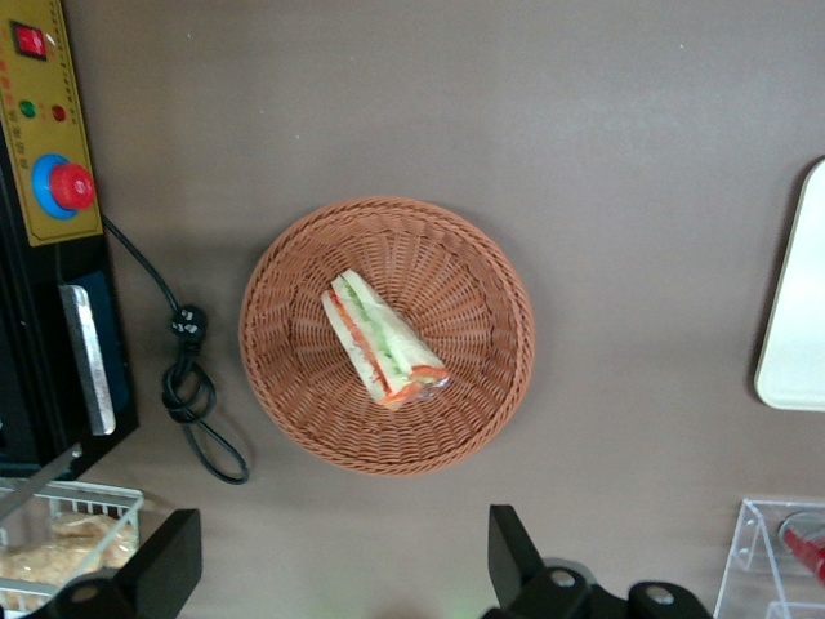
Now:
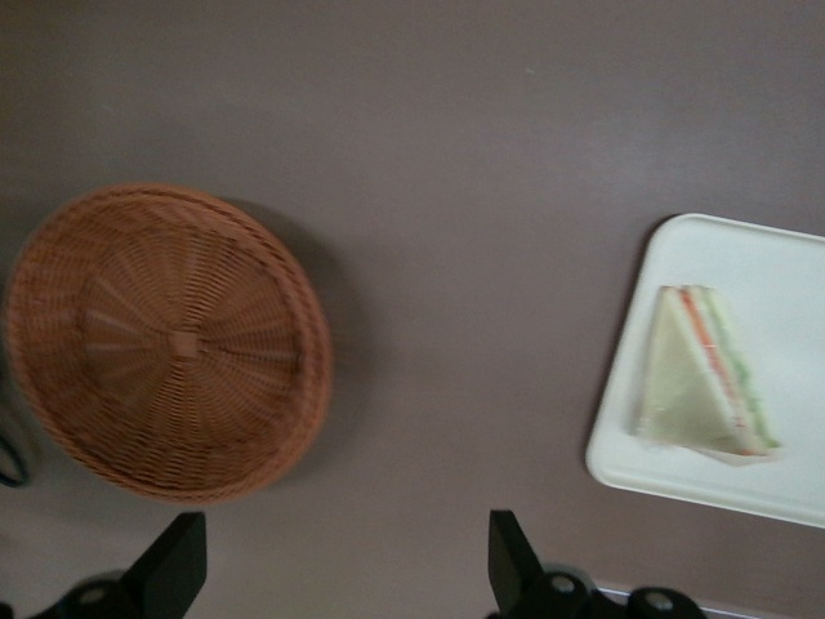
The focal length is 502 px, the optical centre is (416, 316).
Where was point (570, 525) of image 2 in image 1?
[742, 448]
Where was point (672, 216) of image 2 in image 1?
[822, 157]
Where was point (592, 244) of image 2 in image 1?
[748, 195]
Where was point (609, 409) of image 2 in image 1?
[772, 340]
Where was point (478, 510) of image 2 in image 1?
[658, 446]
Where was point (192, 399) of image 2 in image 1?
hidden
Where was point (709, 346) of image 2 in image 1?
out of view
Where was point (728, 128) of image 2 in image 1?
out of view
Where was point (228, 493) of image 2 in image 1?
[449, 460]
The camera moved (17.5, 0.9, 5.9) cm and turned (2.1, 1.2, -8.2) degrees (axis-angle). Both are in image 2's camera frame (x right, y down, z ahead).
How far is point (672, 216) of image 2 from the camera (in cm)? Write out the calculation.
In image 1: (822, 157)
Lens distortion: small
Without the rotation = (822, 157) rotated by (-2.1, -1.2, 8.2) degrees = (818, 236)
Parallax in x = 818 - 672 = 146 px
Pixels from centre = 818 - 416 = 402 px
Depth = (focal length * move right - pixels from centre * move ahead) / parallax = (502 * 17.5 - 402 * 5.9) / 146 = (8785 - 2371.8) / 146 = 6413.2 / 146 = 43.9 cm
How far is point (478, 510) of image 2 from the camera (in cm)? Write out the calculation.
In image 1: (658, 446)
Lens distortion: small
Without the rotation = (658, 446) rotated by (-2.1, -1.2, 8.2) degrees = (626, 497)
Parallax in x = 626 - 478 = 148 px
Pixels from centre = 626 - 416 = 210 px
Depth = (focal length * move right - pixels from centre * move ahead) / parallax = (502 * 17.5 - 210 * 5.9) / 148 = (8785 - 1239) / 148 = 7546 / 148 = 51.0 cm
